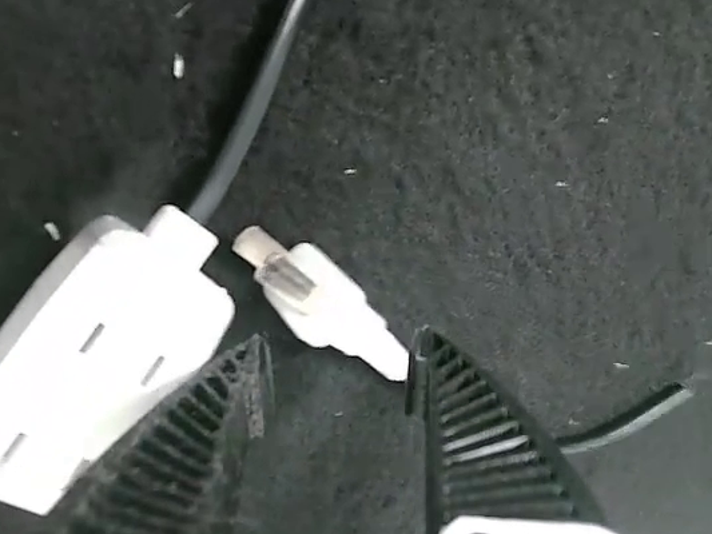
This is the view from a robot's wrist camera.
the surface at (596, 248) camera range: 17.3 centimeters
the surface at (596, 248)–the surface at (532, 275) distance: 2.2 centimeters
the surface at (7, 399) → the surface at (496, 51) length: 12.0 centimeters
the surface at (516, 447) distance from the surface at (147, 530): 5.6 centimeters
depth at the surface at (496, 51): 13.9 centimeters
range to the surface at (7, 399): 9.2 centimeters
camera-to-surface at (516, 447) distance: 9.7 centimeters
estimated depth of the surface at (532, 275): 16.6 centimeters
